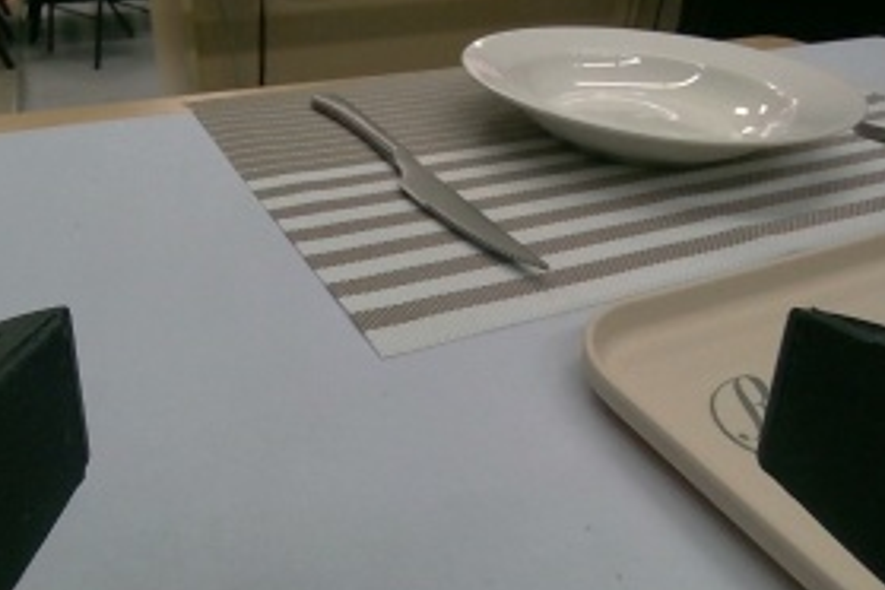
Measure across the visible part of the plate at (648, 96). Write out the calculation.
Real size ≈ 19.0 cm
Edges: (471, 74), (858, 123)
Apparent size = √((858 - 471)² + (123 - 74)²) = 390 px
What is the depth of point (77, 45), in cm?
326.6
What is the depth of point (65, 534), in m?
0.17
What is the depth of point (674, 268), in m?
0.28
